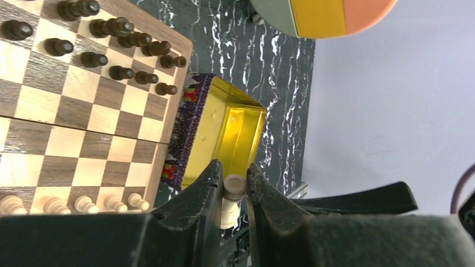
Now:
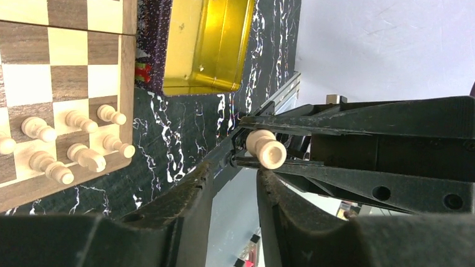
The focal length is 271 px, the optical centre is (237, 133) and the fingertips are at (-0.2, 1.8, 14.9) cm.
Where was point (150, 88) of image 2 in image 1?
[171, 184]
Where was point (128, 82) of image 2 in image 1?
[155, 177]
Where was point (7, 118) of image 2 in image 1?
[68, 194]
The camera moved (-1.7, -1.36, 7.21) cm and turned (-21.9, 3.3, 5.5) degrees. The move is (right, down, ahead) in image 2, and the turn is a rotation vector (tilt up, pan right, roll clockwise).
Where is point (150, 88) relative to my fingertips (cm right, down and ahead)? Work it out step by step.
Match in image 1: (171, 184)
Lens distortion: small
With the camera's turn undone = (171, 184) rotated by (21.9, -3.3, -5.5) degrees = (154, 86)
Disparity in x = 154 − 150 = 4 px, too small to triangulate
Estimated depth ≈ 28.8 cm
Right of the camera = (x − centre x) × depth ÷ focal length = (150 − 237) × 28.8 ÷ 271 = -9.2 cm
Down from the camera = (y − centre y) × depth ÷ focal length = (88 − 133) × 28.8 ÷ 271 = -4.8 cm
Offset = (right, down, depth) − fingertips = (-9.2, -4.8, 28.8) − (-0.2, 1.8, 14.9) = (-9.0, -6.6, 13.9) cm
Would closing now pinch that exact spot? no
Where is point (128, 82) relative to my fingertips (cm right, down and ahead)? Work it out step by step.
Match in image 1: (155, 177)
Lens distortion: small
With the camera's turn undone = (155, 177) rotated by (21.9, -3.3, -5.5) degrees = (137, 81)
Disparity in x = 137 − 128 = 9 px, too small to triangulate
Estimated depth ≈ 27.6 cm
Right of the camera ≈ -11.3 cm
Down from the camera ≈ -5.2 cm
Offset = (right, down, depth) − fingertips = (-11.3, -5.2, 27.6) − (-0.2, 1.8, 14.9) = (-11.1, -7.0, 12.7) cm
Would closing now pinch that exact spot? no
